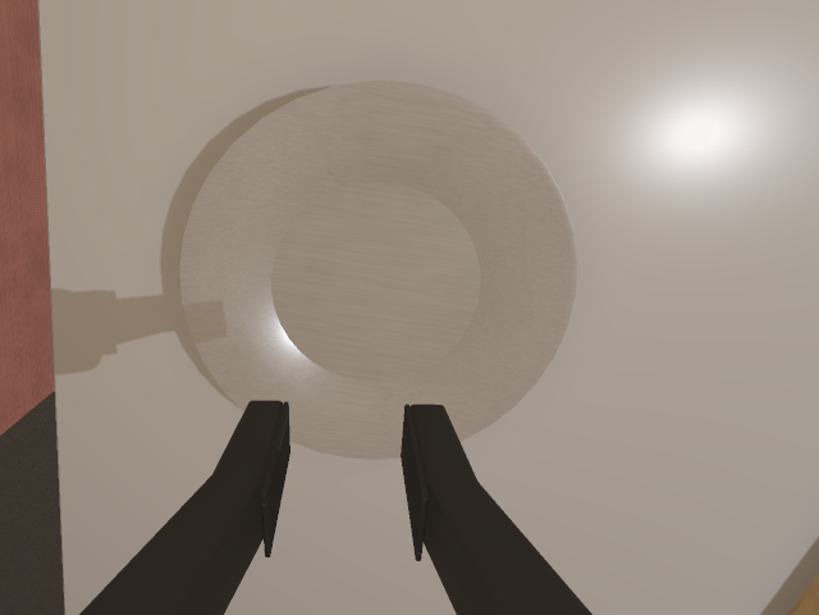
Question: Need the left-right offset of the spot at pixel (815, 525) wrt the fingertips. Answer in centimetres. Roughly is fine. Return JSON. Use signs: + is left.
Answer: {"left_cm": -27}

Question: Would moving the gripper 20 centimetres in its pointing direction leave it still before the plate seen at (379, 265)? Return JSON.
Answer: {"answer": false}

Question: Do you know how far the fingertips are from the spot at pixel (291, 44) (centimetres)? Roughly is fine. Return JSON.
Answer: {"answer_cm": 15}

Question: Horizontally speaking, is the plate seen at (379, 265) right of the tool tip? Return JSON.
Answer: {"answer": true}

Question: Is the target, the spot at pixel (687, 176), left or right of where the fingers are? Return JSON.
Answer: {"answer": "right"}

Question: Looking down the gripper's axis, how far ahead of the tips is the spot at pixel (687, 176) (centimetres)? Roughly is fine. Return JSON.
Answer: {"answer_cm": 11}

